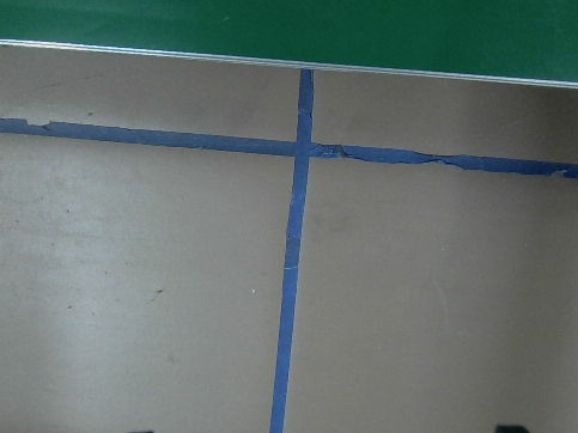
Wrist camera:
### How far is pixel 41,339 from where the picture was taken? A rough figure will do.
41 centimetres, roughly.

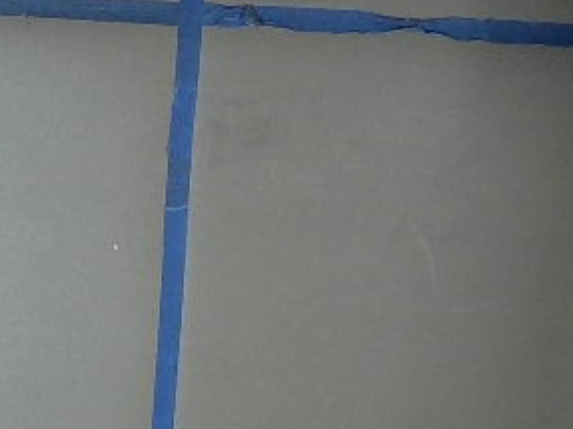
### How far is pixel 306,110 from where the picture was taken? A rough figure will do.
40 centimetres, roughly.

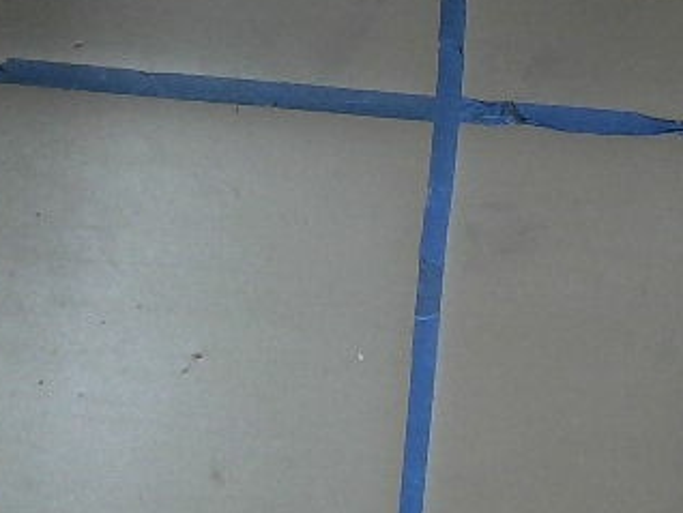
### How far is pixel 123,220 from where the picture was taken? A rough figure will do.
42 centimetres, roughly.

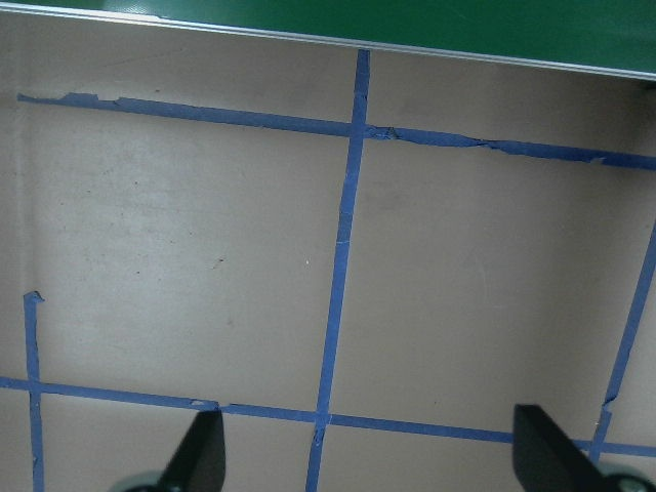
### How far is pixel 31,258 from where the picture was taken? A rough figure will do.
38 centimetres, roughly.

